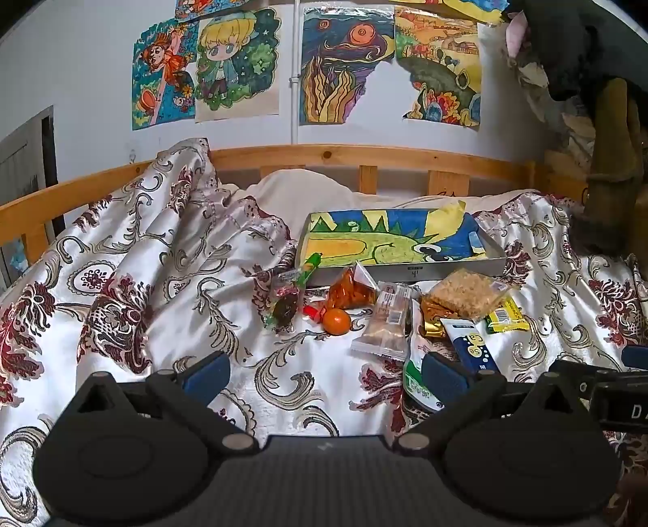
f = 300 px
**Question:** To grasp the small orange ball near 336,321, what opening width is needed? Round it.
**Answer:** Approx. 3 centimeters.

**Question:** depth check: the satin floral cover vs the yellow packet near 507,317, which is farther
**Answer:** The yellow packet.

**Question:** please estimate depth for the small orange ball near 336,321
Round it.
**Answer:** Approx. 35 centimeters.

